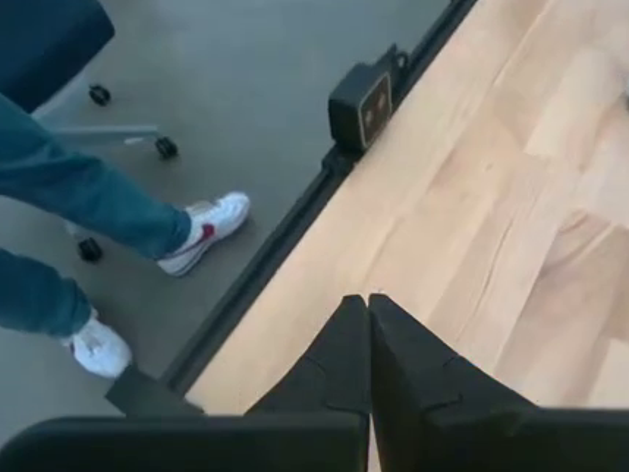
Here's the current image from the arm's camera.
the point at <425, 436> camera depth	6 centimeters.
lens-to-point at <131, 203> distance	99 centimeters.
extra depth of the point at <19, 402> over the point at <267, 320>	87 centimeters.
distant one of the point at <355, 25>, the point at <74, 324>	The point at <355, 25>.
the point at <263, 112> z distance from camera	158 centimeters.
the point at <263, 112> to the point at <19, 402> straight line	107 centimeters.
